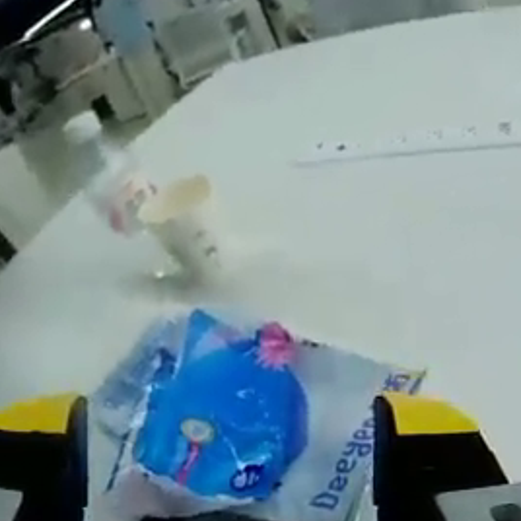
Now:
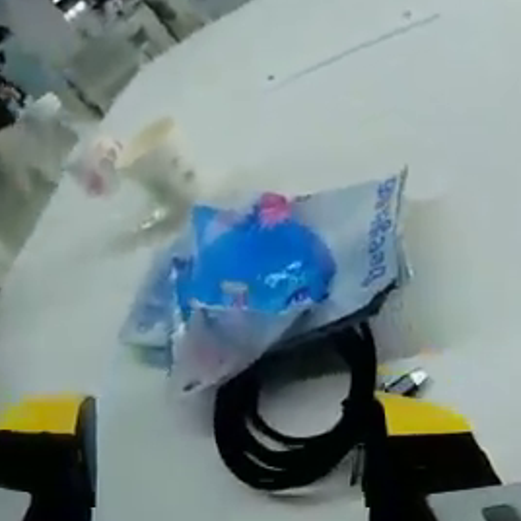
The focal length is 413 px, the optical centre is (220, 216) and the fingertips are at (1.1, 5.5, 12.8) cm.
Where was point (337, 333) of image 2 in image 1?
out of view
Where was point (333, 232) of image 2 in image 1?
[323, 404]
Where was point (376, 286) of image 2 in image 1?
[318, 517]
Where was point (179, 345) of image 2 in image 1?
[128, 456]
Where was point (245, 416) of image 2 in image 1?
out of view
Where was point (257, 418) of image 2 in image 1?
out of view
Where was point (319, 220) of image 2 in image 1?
[318, 378]
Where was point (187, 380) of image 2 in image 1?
[119, 501]
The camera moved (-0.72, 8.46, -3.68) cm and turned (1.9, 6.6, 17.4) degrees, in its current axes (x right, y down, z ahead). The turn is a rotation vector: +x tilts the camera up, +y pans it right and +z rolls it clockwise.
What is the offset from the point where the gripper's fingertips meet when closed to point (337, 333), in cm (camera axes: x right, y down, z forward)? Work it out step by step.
In image 1: out of view, so can't triangulate
Depth by eye ~ 20.4 cm
Right of the camera ~ 6.1 cm
Down from the camera ~ 6.1 cm
Offset = (right, down, depth) - fingertips = (6.1, 6.1, 20.4) - (1.1, 5.5, 12.8) = (5.0, 0.6, 7.6) cm
If I closed now, would that point be between the fingertips? no
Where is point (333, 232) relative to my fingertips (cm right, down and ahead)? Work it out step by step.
In image 1: (323, 404)
Lens distortion: too large to triangulate
Depth by eye ~ 24.7 cm
Right of the camera = (x - centre x) * depth / focal length = (333 - 220) * 24.7 / 413 = 6.8 cm
Down from the camera = (y - centre y) * depth / focal length = (232 - 216) * 24.7 / 413 = 1.0 cm
Offset = (right, down, depth) - fingertips = (6.8, 1.0, 24.7) - (1.1, 5.5, 12.8) = (5.7, -4.5, 11.9) cm
If I closed now, would that point be between the fingertips? no
